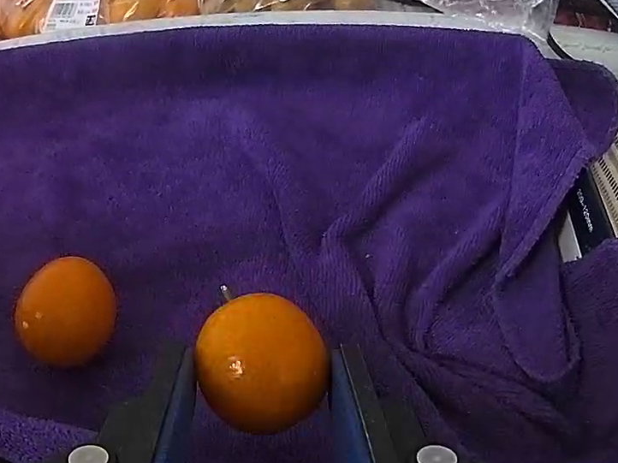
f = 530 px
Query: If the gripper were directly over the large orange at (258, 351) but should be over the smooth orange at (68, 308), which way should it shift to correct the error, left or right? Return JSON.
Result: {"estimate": "left"}
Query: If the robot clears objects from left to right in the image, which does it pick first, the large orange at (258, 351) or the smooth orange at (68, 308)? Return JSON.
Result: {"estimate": "the smooth orange"}
